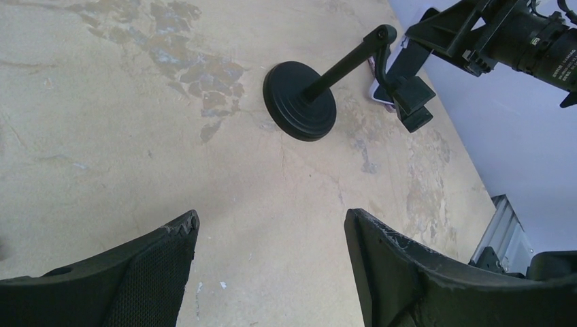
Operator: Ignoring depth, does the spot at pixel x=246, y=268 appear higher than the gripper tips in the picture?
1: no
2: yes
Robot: 1
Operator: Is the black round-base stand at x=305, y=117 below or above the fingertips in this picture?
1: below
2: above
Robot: 2
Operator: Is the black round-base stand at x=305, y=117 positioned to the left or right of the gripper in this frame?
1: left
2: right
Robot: 2
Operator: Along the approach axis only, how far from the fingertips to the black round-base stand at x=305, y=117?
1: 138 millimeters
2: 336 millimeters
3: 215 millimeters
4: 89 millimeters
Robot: 3
